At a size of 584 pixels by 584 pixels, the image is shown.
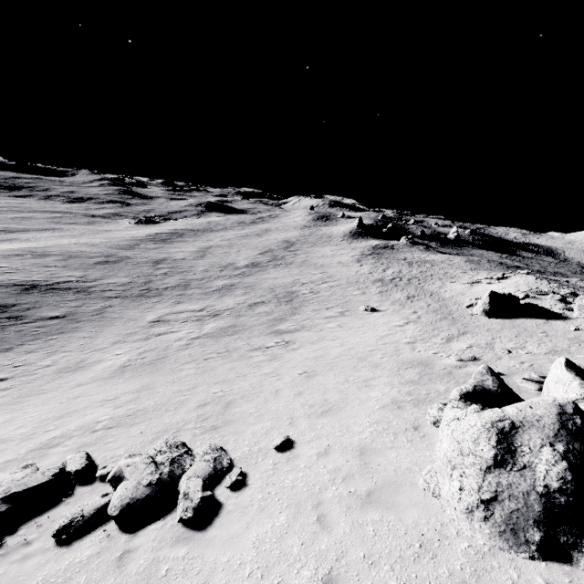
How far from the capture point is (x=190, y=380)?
1532 cm

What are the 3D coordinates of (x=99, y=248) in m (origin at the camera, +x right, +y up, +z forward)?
(-35.71, 8.02, 54.03)

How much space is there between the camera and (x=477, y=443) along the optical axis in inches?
253

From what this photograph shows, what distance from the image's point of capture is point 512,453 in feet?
19.9

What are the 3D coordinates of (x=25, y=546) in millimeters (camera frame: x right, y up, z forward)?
(-5909, -5626, 6465)

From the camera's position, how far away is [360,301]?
32875 mm

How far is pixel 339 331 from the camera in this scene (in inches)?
922

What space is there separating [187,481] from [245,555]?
2.61 metres

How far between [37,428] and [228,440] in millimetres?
8111

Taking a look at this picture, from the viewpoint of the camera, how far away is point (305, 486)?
755cm

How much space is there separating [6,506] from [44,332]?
19.6m

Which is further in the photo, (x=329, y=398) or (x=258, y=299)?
(x=258, y=299)

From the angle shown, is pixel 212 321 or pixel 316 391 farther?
pixel 212 321

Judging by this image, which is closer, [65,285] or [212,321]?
[212,321]

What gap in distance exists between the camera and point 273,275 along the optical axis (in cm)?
4509

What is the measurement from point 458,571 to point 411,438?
13.3 feet

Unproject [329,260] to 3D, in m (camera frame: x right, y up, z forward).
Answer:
(6.94, 5.77, 53.50)

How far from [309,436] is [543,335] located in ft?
64.4

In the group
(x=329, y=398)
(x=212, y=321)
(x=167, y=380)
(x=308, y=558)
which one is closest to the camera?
(x=308, y=558)

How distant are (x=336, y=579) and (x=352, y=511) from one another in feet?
5.06

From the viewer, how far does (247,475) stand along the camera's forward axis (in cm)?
816

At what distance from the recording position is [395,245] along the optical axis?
6806cm

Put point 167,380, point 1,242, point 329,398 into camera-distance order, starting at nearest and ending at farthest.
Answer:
point 329,398, point 167,380, point 1,242
